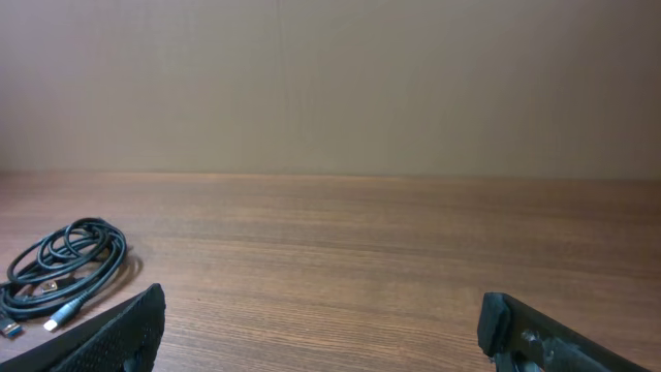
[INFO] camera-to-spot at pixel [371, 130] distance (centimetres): 59.9
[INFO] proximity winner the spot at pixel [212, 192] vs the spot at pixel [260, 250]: spot at pixel [260, 250]
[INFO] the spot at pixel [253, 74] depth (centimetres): 59.6
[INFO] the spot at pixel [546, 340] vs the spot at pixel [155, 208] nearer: spot at pixel [546, 340]
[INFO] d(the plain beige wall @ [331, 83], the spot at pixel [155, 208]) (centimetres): 36.9
